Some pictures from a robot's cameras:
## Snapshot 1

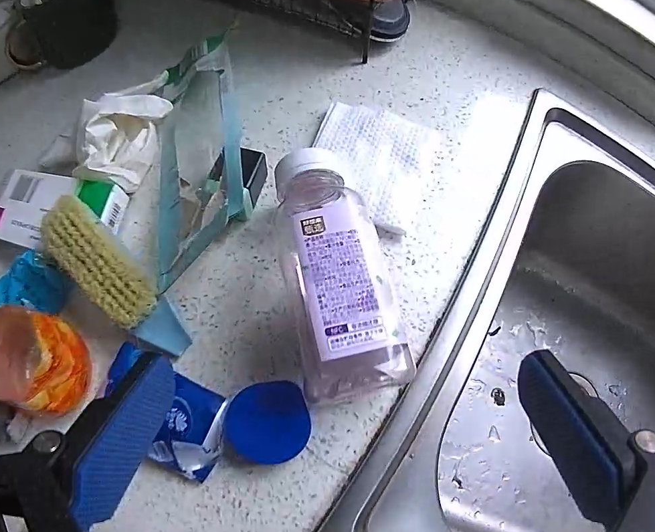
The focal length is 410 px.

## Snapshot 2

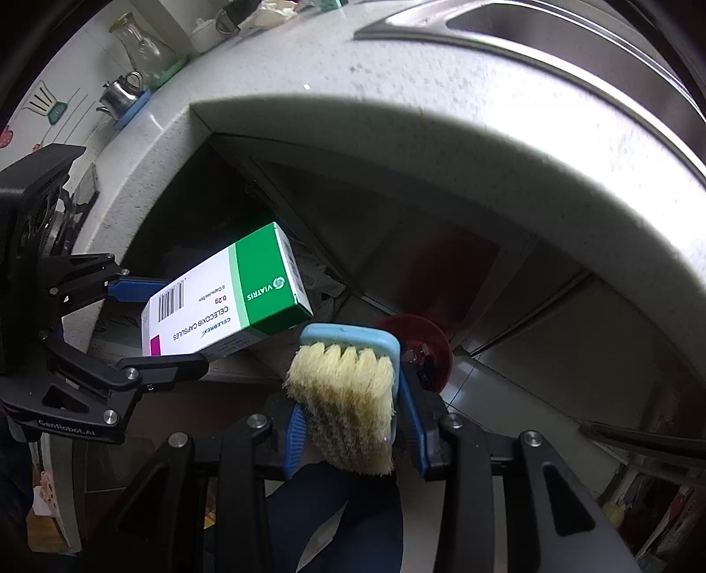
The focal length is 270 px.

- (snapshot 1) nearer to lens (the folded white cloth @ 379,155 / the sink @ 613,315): folded white cloth
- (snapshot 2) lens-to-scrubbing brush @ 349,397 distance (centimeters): 8
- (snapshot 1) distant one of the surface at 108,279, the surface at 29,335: surface at 108,279
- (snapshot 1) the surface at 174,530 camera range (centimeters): 18
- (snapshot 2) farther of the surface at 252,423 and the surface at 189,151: surface at 189,151
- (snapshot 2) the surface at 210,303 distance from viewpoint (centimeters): 14
